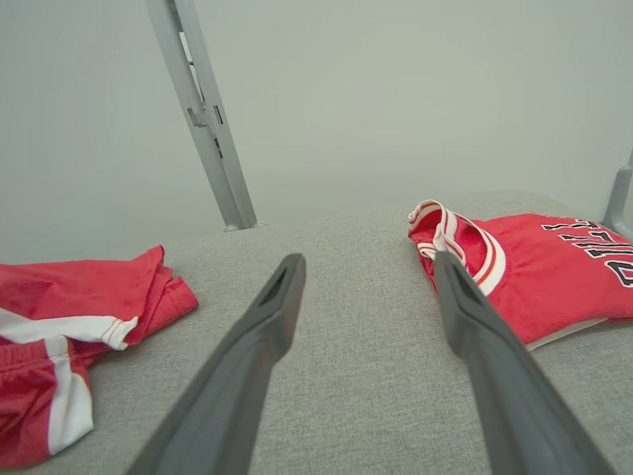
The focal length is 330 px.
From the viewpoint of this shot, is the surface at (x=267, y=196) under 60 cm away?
No
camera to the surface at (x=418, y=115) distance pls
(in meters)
Approx. 0.670 m
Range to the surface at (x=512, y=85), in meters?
Approx. 0.638 m
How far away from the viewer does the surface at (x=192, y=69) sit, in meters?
Approx. 0.644 m
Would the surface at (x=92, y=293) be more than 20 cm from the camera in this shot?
Yes
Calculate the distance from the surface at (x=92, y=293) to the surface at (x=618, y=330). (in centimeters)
Approx. 43.0 cm
